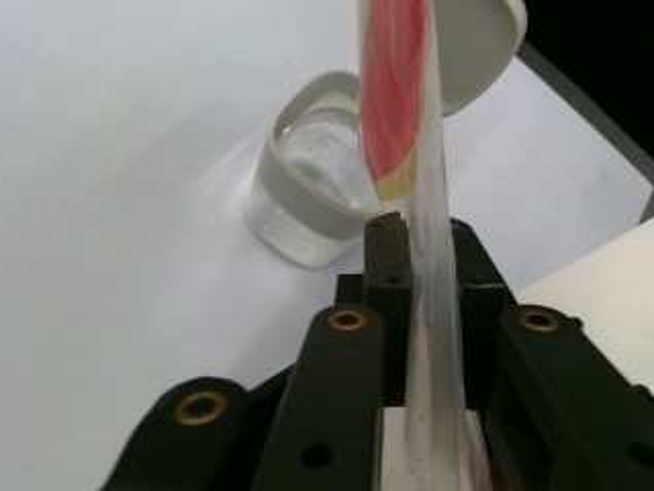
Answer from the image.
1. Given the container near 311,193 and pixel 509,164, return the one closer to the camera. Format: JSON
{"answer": "container near 311,193"}
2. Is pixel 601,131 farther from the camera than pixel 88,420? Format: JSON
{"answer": true}
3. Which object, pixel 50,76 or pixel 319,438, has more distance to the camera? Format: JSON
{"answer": "pixel 50,76"}
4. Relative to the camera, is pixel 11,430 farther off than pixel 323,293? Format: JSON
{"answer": false}
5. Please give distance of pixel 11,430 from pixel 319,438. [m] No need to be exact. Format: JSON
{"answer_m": 0.25}
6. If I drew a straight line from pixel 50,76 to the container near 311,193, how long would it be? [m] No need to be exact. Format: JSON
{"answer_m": 0.21}
